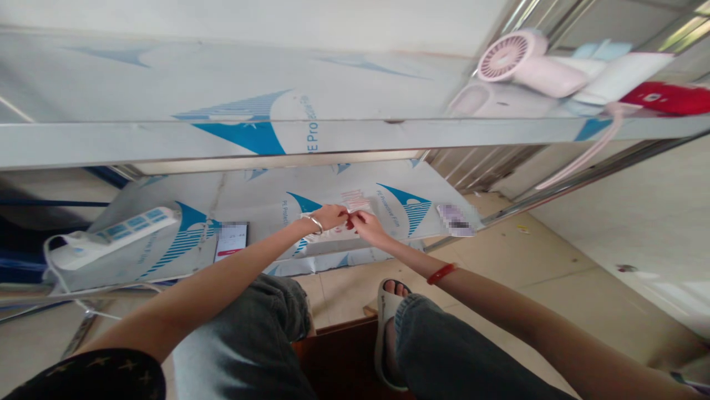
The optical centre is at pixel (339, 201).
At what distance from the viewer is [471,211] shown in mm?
611

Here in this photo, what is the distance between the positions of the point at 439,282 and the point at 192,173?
878mm

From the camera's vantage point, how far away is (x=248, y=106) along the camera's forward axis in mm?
131

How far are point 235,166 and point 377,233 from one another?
669 millimetres

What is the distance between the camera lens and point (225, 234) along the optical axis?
512 mm

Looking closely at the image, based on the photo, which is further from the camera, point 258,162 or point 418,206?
point 258,162

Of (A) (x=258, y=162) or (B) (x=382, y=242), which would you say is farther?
(A) (x=258, y=162)

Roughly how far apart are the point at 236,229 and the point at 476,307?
57.2 centimetres

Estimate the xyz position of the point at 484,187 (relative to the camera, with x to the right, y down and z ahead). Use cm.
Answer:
(123.2, -15.9, 150.2)

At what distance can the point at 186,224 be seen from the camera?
522mm

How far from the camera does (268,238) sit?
261 mm

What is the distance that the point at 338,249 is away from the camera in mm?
512

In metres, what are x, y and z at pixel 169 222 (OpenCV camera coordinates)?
(-0.487, 0.079, 0.508)

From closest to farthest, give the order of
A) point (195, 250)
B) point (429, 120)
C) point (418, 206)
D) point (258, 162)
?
point (429, 120), point (195, 250), point (418, 206), point (258, 162)

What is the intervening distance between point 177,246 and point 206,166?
0.421 metres

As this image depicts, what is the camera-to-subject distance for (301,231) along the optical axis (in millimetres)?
295

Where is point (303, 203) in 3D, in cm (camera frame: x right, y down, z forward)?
(-12.4, 0.9, 62.2)

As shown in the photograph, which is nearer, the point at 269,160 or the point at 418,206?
the point at 418,206

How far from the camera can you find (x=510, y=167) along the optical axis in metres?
1.260

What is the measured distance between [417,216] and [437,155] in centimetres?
49.7

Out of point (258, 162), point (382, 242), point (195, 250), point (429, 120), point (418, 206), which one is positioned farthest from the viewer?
point (258, 162)

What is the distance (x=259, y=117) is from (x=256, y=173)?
651 mm

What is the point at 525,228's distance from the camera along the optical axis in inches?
46.37
